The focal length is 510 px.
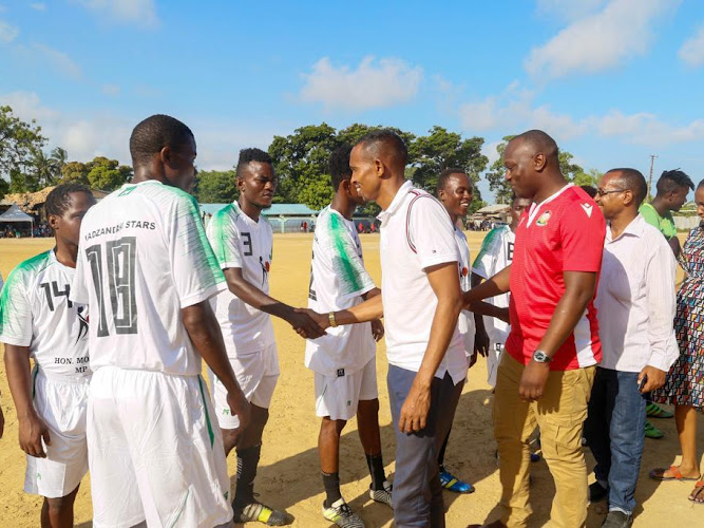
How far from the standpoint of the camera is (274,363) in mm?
3875

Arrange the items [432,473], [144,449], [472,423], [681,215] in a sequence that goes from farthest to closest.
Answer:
[681,215]
[472,423]
[432,473]
[144,449]

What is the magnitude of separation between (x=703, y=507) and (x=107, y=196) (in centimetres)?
442

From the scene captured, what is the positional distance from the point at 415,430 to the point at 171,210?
1531mm

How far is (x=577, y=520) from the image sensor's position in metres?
2.90

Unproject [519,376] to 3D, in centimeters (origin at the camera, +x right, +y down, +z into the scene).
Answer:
(103, 69, 309)

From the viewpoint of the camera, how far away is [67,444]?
2743 millimetres

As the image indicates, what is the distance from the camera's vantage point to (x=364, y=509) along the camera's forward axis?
147 inches

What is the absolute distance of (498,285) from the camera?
3420mm

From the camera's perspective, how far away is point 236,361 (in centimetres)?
364

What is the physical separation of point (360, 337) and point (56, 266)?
199 centimetres

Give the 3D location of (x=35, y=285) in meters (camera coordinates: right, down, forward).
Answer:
(-1.69, 0.12, 2.76)

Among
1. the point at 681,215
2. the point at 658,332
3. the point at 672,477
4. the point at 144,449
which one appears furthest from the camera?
the point at 681,215

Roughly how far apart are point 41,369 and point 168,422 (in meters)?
1.14

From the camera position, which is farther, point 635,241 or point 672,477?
point 672,477

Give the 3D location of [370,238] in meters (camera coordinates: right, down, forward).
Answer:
(1.51, -2.04, 39.94)

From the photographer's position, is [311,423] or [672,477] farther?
[311,423]

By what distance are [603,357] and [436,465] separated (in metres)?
1.63

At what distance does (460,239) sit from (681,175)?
3517mm

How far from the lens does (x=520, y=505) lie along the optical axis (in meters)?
3.23

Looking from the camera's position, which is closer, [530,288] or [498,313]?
[530,288]

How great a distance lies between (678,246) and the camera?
6828 mm

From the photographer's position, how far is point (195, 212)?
218cm
